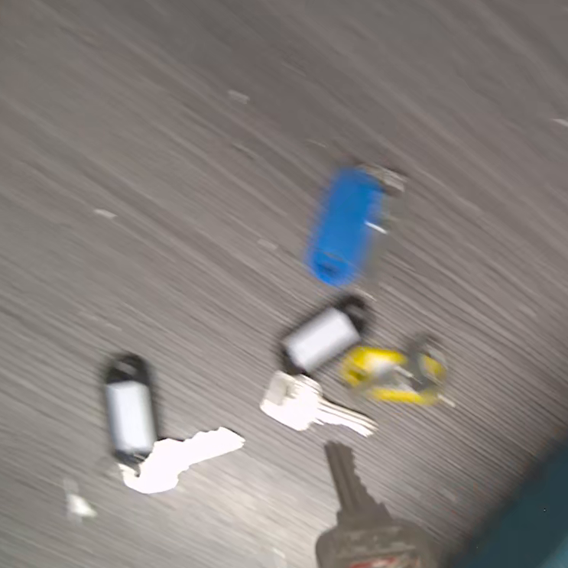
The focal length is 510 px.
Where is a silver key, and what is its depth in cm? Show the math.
Location: (296, 406)
Edge pixels: (268, 386), (367, 436)
Apparent size = √((367 - 268)² + (436 - 386)²) = 111 px
Physical size ≈ 5.5 cm
Distance from the camera = focal length × physical size / apparent size = 510 × 5.5 / 111 = 25.3 cm
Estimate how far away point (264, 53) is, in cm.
21.5
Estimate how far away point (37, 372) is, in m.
0.226
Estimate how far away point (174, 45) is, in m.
0.209
